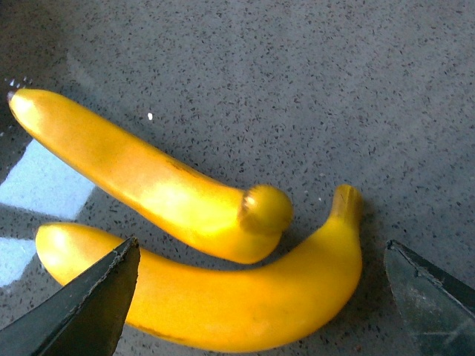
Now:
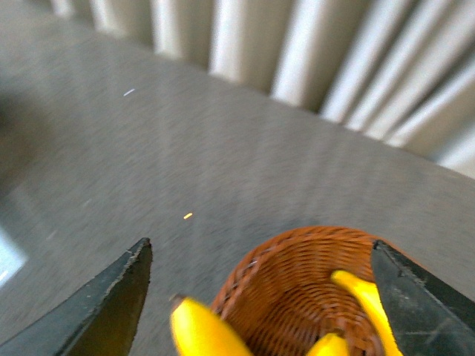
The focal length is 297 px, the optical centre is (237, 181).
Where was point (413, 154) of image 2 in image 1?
out of view
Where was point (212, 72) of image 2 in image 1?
out of view
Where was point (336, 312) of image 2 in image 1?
out of view
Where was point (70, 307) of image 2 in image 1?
on the gripper
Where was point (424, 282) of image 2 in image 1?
on the gripper
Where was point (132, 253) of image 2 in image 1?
on the gripper
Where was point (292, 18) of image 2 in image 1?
out of view
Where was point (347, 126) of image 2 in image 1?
out of view
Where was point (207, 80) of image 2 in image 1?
out of view
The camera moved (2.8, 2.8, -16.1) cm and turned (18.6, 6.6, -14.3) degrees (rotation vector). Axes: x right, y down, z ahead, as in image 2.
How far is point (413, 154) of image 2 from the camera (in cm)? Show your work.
In image 1: out of view, so can't triangulate
Estimated depth ≈ 44.2 cm
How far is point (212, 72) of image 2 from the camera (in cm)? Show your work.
In image 1: out of view, so can't triangulate
Estimated depth ≈ 49.1 cm
